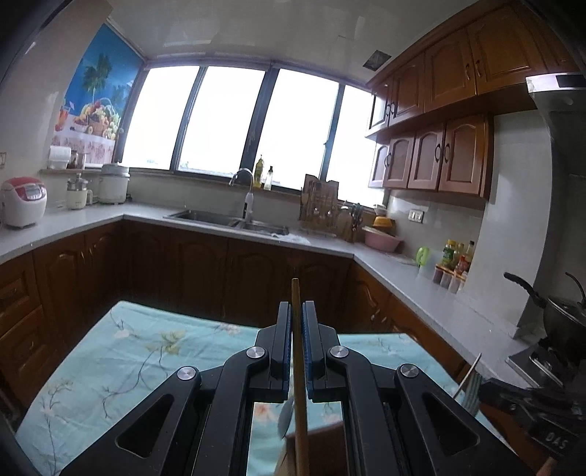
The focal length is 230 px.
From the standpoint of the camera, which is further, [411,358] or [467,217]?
[467,217]

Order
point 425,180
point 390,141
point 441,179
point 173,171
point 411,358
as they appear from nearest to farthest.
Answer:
1. point 411,358
2. point 441,179
3. point 425,180
4. point 390,141
5. point 173,171

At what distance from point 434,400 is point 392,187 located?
1.582 metres

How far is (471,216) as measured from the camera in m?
1.002

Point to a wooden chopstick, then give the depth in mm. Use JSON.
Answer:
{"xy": [299, 384], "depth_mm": 85}

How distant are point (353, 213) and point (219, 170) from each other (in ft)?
3.853

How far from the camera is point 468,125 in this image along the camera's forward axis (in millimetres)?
722

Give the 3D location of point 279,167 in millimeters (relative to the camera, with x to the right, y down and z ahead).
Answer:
(-149, -712, 1840)

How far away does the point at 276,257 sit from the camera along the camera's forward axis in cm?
122.6

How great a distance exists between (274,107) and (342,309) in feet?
5.676

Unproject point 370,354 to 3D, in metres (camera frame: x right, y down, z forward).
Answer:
(0.155, 0.218, 0.420)

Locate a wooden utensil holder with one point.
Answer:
(314, 450)

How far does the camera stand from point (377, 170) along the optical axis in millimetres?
1705

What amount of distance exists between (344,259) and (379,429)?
4.130 ft

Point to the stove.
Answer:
[533, 364]

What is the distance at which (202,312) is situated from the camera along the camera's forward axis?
1.255 metres

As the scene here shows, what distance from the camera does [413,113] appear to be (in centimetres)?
102.5

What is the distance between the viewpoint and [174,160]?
166.2 centimetres

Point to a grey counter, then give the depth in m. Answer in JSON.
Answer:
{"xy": [421, 289], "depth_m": 0.835}

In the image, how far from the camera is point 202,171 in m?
1.756

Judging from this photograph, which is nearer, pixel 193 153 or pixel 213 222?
pixel 213 222

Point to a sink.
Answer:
(227, 219)
